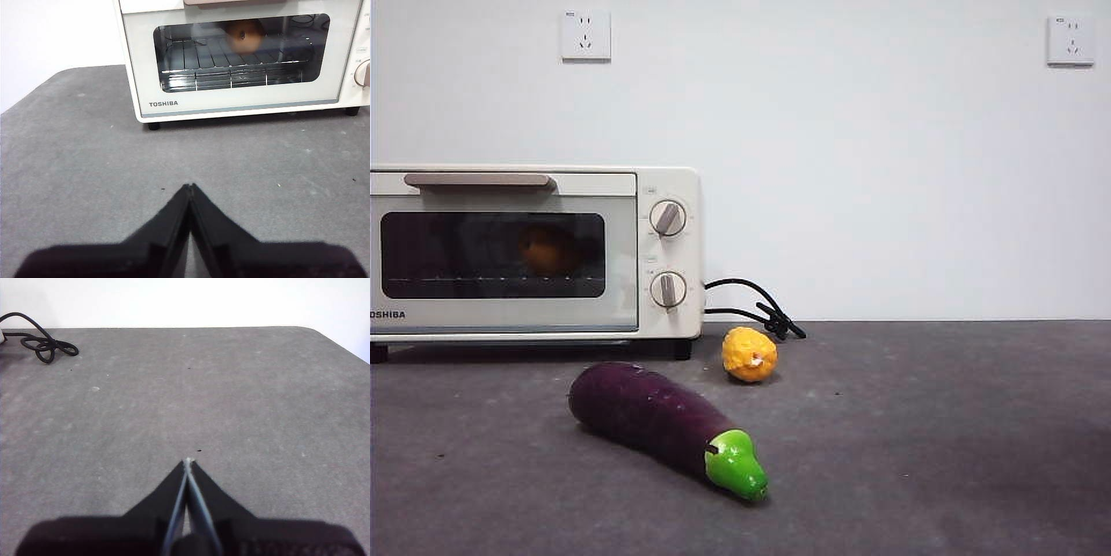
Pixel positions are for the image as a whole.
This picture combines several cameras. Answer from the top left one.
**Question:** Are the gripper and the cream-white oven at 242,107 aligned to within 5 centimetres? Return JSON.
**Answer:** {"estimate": false}

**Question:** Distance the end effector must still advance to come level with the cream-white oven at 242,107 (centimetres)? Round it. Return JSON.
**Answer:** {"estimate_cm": 28}

